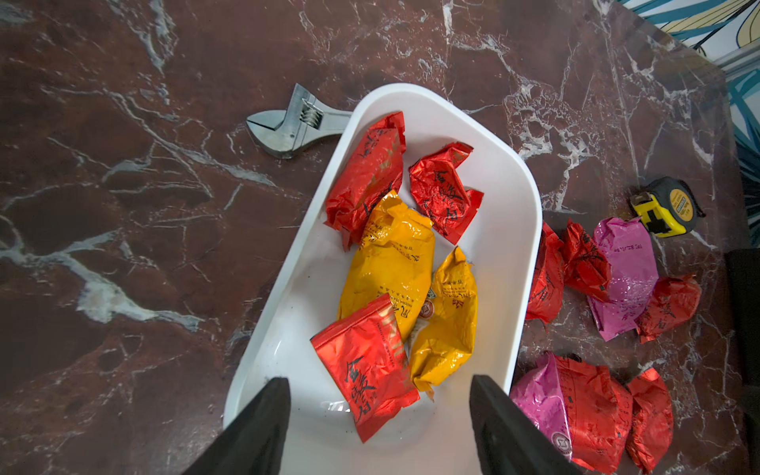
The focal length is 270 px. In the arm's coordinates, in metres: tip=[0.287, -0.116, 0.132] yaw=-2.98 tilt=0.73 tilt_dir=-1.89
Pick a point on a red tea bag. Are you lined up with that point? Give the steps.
Red tea bag: pixel (360, 347)
Going straight down, the gripper lands at: (333, 345)
Offset right in the image ≈ 0.019 m
Offset up in the image ≈ -0.003 m
Image right, in the arm's axes = (cos(yaw), sin(yaw)) = (cos(-2.98), sin(-2.98)) = (-0.987, -0.161)
Image up, in the arm's axes = (-sin(yaw), cos(yaw)) = (0.161, -0.987)
Move = offset right × image right + offset up × image up = 0.019 × (-0.987, -0.161) + (-0.003) × (0.161, -0.987) = (-0.019, 0.000) m
New position = tip + move = (0.287, -0.116) + (-0.019, 0.000) = (0.268, -0.116) m
Distance to move = √((-0.019)² + 0.000²) = 0.019 m
Lined up (within 0.02 m)? 0.019 < 0.02, so yes
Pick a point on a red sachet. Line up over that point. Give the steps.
Red sachet: pixel (373, 172)
Going straight down, the gripper lands at: (333, 345)
Offset right in the image ≈ 0.021 m
Offset up in the image ≈ 0.102 m
Image right, in the arm's axes = (cos(yaw), sin(yaw)) = (cos(-2.98), sin(-2.98)) = (-0.987, -0.161)
Image up, in the arm's axes = (-sin(yaw), cos(yaw)) = (0.161, -0.987)
Move = offset right × image right + offset up × image up = 0.021 × (-0.987, -0.161) + 0.102 × (0.161, -0.987) = (-0.004, -0.104) m
New position = tip + move = (0.287, -0.116) + (-0.004, -0.104) = (0.283, -0.220) m
Distance to move = √((-0.004)² + (-0.104)²) = 0.104 m
Lined up to begin with (within 0.02 m)? 0.104 ≥ 0.02, so no
